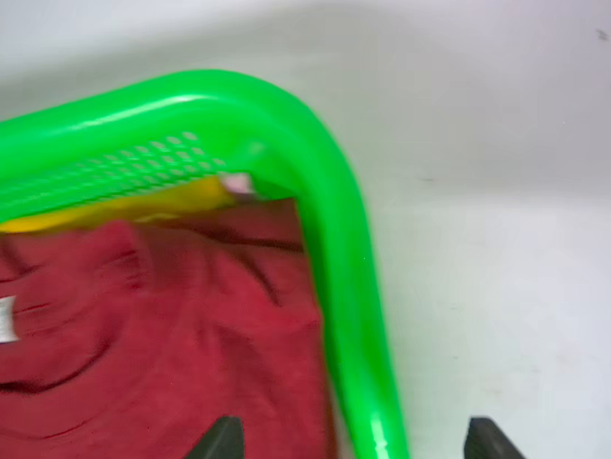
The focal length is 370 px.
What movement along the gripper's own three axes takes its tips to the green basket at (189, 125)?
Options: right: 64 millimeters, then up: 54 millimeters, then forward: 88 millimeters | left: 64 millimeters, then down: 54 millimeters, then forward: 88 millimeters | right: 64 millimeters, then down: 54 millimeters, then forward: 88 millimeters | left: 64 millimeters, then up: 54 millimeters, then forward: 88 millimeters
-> left: 64 millimeters, then up: 54 millimeters, then forward: 88 millimeters
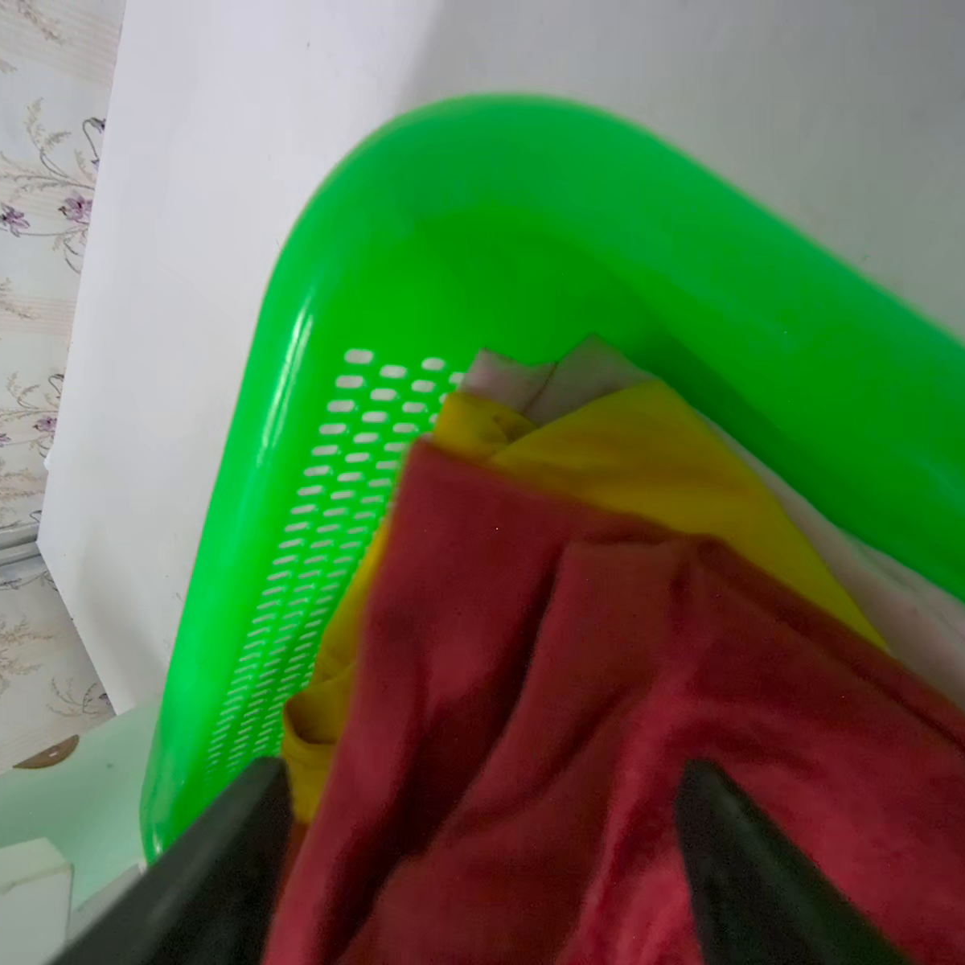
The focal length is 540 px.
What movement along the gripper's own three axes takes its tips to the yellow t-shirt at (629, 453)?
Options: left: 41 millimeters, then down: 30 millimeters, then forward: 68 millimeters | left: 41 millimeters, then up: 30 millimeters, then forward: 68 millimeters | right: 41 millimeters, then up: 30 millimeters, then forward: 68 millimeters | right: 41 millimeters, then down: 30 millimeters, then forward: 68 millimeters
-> right: 41 millimeters, then up: 30 millimeters, then forward: 68 millimeters
